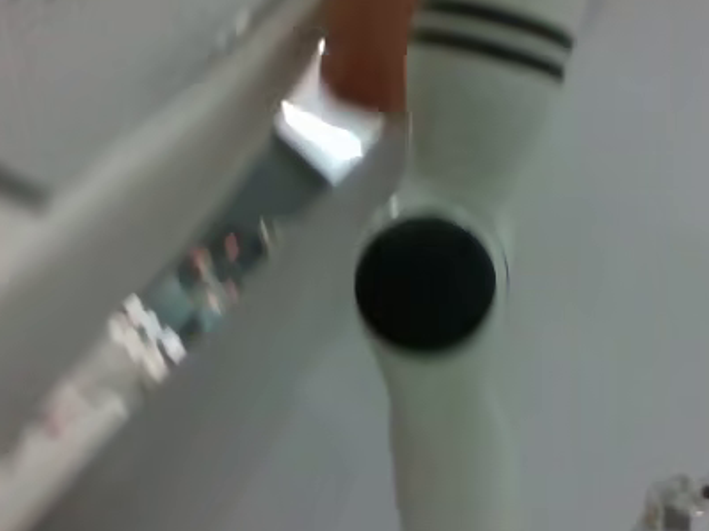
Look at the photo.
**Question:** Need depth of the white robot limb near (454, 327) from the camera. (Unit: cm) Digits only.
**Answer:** 42.2

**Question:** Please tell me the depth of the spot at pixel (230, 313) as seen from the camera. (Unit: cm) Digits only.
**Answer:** 76.5

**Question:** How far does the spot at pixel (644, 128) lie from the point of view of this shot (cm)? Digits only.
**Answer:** 76.3

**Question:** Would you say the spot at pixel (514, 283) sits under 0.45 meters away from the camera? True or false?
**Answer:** False.

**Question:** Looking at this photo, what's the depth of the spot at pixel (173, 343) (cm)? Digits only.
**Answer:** 76.5

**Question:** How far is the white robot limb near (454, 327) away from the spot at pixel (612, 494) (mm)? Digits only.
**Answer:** 362

